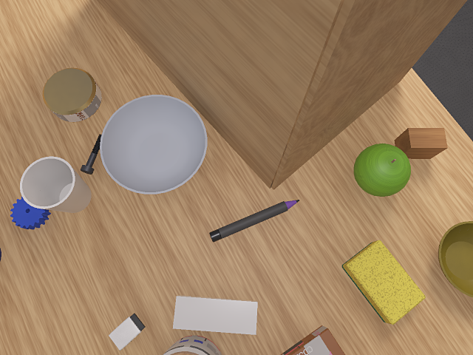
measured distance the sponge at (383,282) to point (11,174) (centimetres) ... 58.4
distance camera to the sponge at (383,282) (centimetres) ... 49.0
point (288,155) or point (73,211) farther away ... point (73,211)
